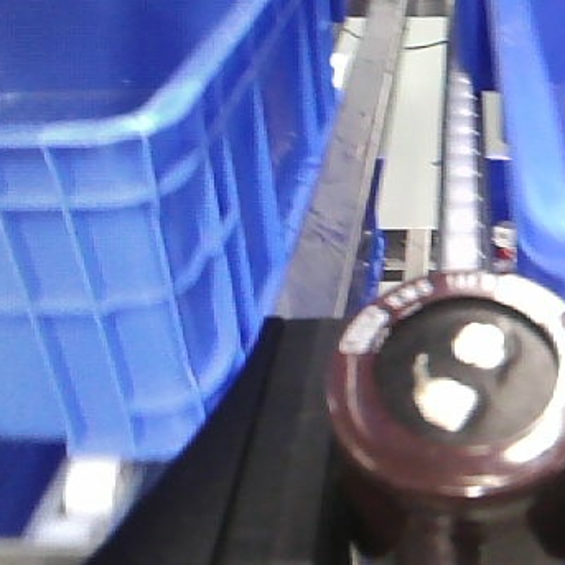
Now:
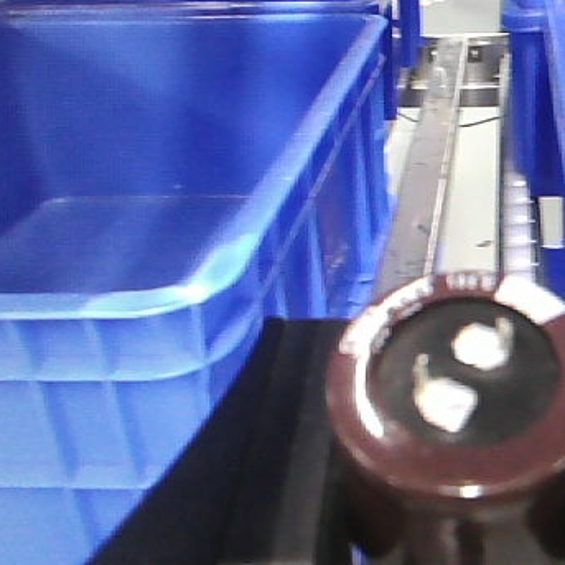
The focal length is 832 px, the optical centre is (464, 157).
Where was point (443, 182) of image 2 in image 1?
[389, 77]
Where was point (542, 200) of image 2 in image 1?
[484, 94]
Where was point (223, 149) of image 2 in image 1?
[171, 44]
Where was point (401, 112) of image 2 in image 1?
[349, 20]
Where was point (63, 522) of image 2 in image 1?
[30, 347]
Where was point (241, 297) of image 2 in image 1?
[189, 141]
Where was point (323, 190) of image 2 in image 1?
[267, 67]
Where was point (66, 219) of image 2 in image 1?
[17, 113]
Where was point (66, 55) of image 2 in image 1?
out of view
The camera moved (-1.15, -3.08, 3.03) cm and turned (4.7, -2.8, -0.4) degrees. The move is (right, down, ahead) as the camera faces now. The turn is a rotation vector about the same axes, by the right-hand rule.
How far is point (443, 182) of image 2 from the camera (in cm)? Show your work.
Same point in image 1: (389, 77)
Lens distortion: small
Corrected for the turn = (389, 77) rotated by (-4.7, 2.8, 0.4) degrees = (430, 145)
Parallax in y = 145 - 182 = -37 px
Pixels from centre = 145 - 157 = -12 px
Depth = (focal length × move down - pixels from centre × move ahead) / parallax = (832 × (-3.08) - (-12) × 3.03) / (-37) = (-2562.56 - (-36.36)) / (-37) = -2526.2 / (-37) = 68.3 cm
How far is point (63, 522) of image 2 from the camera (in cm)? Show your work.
Same point in image 1: (30, 347)
Lens distortion: too large to triangulate
Depth ≈ 30.8 cm
